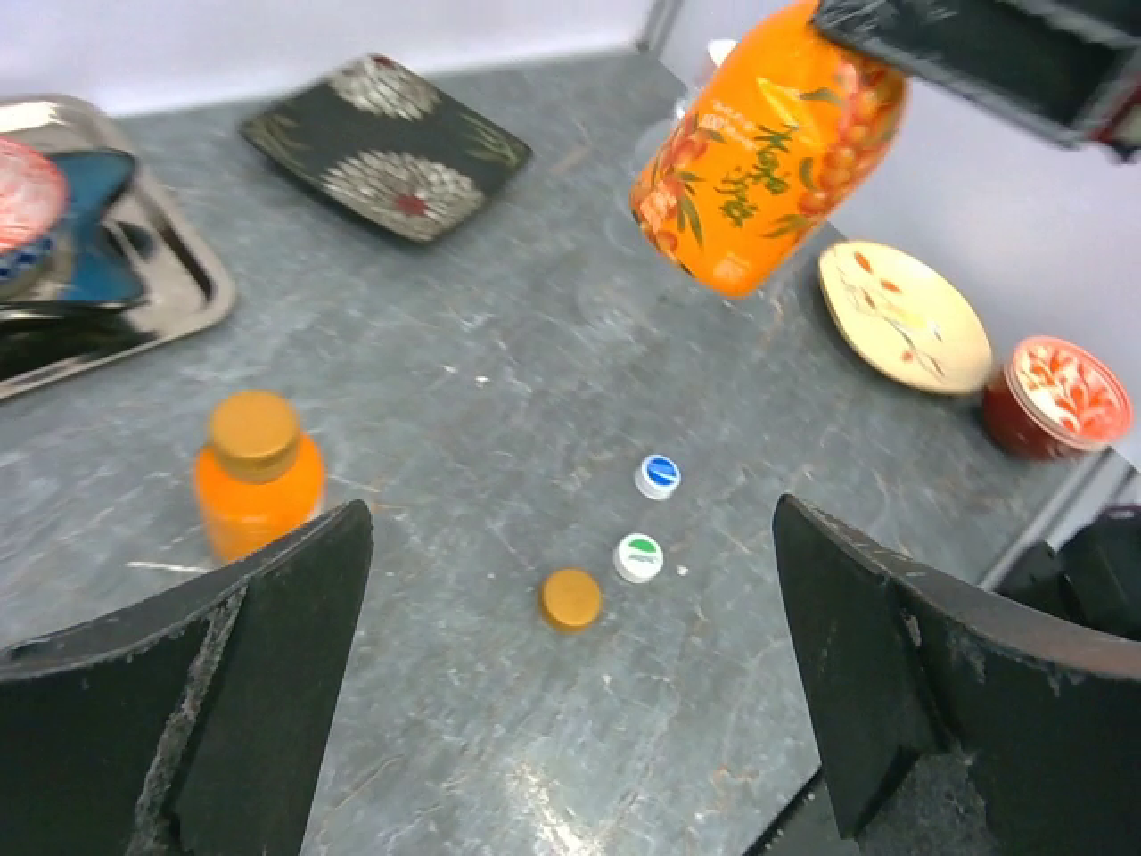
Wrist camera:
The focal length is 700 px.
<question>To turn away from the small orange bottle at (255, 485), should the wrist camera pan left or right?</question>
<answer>Right</answer>
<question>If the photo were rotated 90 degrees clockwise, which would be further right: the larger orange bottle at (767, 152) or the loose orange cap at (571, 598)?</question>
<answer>The larger orange bottle</answer>
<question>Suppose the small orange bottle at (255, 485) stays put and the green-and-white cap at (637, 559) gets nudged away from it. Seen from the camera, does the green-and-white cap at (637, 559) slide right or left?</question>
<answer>Right</answer>
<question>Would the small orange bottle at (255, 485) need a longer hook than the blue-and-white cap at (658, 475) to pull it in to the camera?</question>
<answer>No</answer>
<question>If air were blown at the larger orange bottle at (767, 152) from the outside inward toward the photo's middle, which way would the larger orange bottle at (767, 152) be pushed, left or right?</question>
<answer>Left</answer>
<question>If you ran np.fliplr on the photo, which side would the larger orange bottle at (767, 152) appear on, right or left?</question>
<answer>Left</answer>
